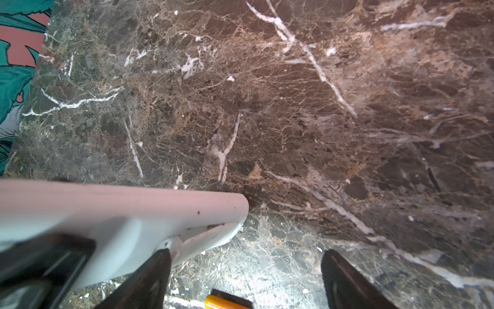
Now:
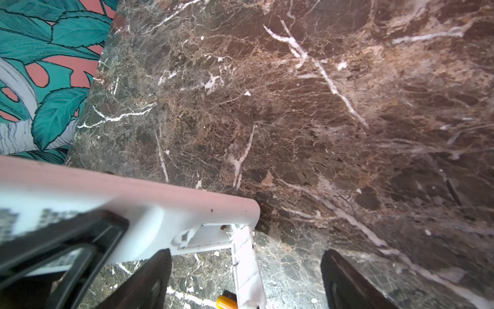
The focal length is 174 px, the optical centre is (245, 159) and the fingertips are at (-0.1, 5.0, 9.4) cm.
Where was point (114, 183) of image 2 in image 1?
[72, 195]
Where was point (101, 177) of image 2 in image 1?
[52, 189]
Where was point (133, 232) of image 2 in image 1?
[104, 251]
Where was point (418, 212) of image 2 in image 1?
[403, 200]
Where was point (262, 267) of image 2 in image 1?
[252, 263]
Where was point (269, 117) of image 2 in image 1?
[256, 105]
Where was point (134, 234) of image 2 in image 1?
[105, 254]
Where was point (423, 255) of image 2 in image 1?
[406, 240]
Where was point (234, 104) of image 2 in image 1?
[216, 90]
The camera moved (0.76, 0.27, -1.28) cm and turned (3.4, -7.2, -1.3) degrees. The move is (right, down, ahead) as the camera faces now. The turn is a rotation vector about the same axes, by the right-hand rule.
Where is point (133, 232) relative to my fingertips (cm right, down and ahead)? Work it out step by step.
Same point in image 1: (104, 251)
Lens distortion: small
Corrected for the turn = (104, 251) rotated by (-3.4, 7.2, 1.3) degrees = (131, 253)
Disparity in y = 253 - 232 = 21 px
Pixels from centre = 253 - 159 = 94 px
Depth = (focal length * move down - pixels from centre * move ahead) / disparity = (174 * 0.27 - 94 * (-1.28)) / 21 = (46.98 - (-120.32)) / 21 = 167.3 / 21 = 8.0 cm
Right of the camera ≈ -5.1 cm
Down from the camera ≈ 3.1 cm
From the fingertips = (right, down, depth) - fingertips = (-5.1, 3.1, 8.0) - (-0.1, 5.0, 9.4) = (-5.0, -1.9, -1.4) cm
Would the fingertips close on that exact spot? no
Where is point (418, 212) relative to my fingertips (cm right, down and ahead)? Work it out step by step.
Same point in image 1: (403, 200)
Lens distortion: small
Corrected for the turn = (403, 200) rotated by (-3.4, 7.2, 1.3) degrees = (451, 222)
Disparity in x = 451 - 418 = 33 px
Pixels from centre = 451 - 245 = 206 px
Depth = (focal length * move right - pixels from centre * move ahead) / disparity = (174 * 0.76 - 206 * (-1.28)) / 33 = (132.24 - (-263.68)) / 33 = 395.92 / 33 = 12.0 cm
Right of the camera ≈ 12.1 cm
Down from the camera ≈ 3.4 cm
From the fingertips = (right, down, depth) - fingertips = (12.1, 3.4, 12.0) - (-0.1, 5.0, 9.4) = (12.2, -1.6, 2.6) cm
Would the fingertips close on that exact spot? no
